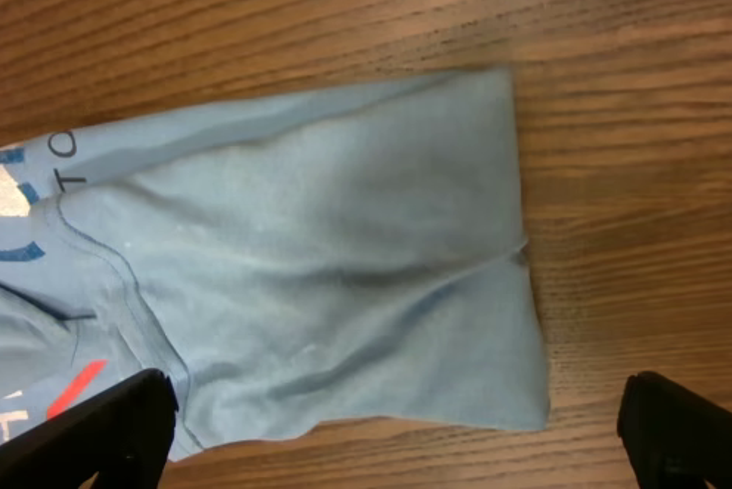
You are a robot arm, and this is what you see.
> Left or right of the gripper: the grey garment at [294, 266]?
Left, as far as I can tell.
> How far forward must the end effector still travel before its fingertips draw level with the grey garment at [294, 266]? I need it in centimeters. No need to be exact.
12 cm ahead.
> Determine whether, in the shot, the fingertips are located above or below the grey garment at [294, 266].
In the shot, the fingertips are below the grey garment at [294, 266].
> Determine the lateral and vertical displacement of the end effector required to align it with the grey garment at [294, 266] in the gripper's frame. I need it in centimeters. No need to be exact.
It's 5 cm left and 4 cm down.
